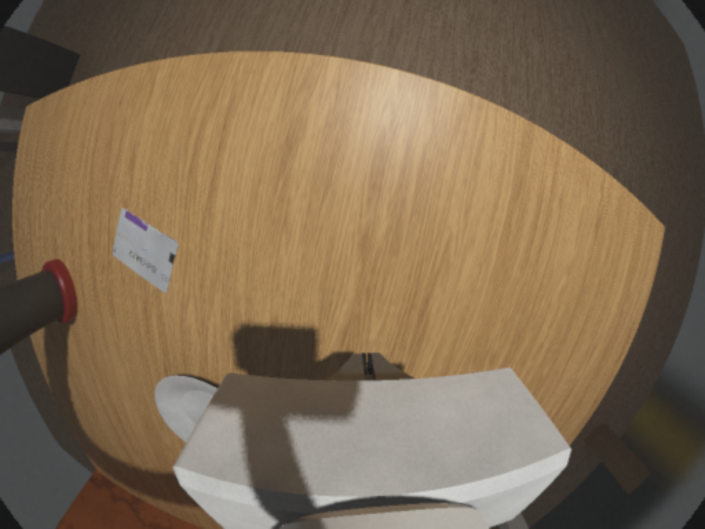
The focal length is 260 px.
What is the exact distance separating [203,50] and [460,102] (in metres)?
1.321

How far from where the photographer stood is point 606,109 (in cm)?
85.5

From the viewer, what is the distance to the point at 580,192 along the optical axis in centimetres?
19.3

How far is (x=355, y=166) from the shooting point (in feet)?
0.617

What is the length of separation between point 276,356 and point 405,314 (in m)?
0.122

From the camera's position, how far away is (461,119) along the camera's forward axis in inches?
7.07

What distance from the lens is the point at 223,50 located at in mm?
804

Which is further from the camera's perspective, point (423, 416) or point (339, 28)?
point (339, 28)

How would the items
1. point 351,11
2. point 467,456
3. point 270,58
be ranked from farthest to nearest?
point 351,11 > point 270,58 > point 467,456

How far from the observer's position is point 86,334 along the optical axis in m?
0.220

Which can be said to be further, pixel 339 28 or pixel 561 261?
pixel 339 28

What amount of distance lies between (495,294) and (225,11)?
5.093ft

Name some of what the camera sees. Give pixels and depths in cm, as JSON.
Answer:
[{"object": "card", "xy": [145, 250], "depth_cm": 19.7}]

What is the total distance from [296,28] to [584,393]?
1.469 m

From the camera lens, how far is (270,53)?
0.533 ft

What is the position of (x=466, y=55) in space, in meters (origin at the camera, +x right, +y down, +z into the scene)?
(0.507, -0.932, 0.835)

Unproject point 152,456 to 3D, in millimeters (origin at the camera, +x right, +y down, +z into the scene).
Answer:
(-354, 339, 278)

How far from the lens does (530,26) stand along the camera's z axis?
0.761 meters
